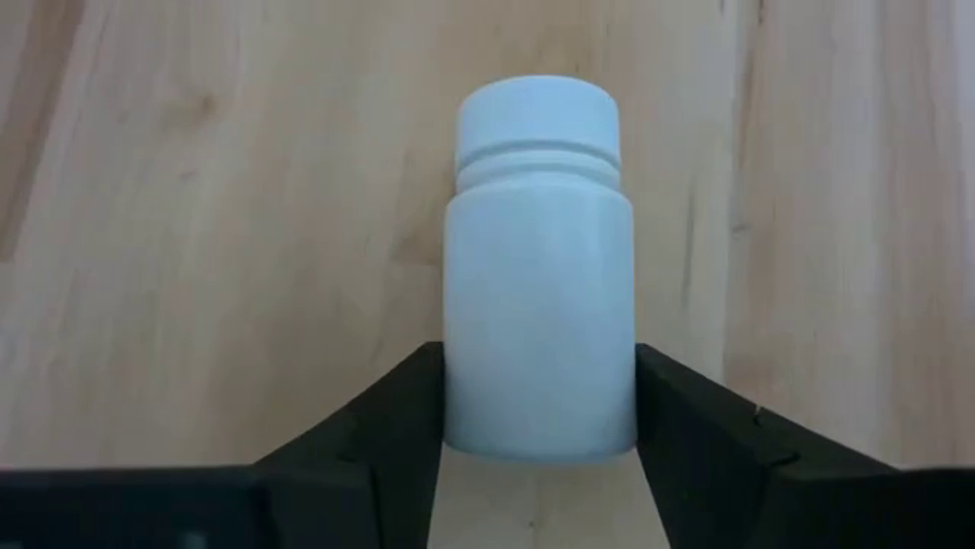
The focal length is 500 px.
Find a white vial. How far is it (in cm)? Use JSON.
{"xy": [540, 340], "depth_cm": 8.4}
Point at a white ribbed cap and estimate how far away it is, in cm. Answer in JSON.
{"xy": [529, 112], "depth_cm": 9.2}
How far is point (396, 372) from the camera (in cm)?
8.8
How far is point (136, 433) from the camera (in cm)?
13.1
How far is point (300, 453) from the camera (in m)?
0.06
